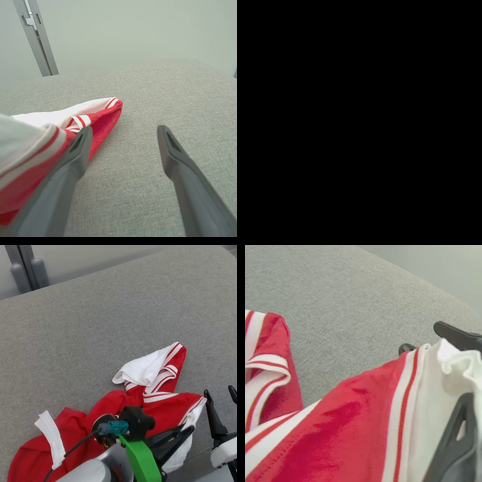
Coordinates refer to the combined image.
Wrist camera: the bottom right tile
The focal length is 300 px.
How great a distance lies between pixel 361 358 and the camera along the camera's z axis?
327 mm

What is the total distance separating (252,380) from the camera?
233 millimetres

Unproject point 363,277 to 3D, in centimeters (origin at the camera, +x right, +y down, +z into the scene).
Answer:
(0.2, -12.3, 45.8)

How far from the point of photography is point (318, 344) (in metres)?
0.327

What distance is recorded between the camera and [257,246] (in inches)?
17.62

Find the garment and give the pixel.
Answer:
(325, 450)

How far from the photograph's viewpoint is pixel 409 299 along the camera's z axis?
1.453 ft

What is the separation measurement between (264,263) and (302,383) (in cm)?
19.8

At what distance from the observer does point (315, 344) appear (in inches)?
12.79

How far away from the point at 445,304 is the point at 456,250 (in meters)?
1.509

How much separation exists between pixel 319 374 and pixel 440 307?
23.6 cm

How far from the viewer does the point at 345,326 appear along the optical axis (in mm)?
360

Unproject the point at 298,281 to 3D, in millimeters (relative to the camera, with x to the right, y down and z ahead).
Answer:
(-72, -96, 403)

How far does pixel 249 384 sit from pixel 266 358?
0.84 inches

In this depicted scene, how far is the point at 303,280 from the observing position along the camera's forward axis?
408 mm
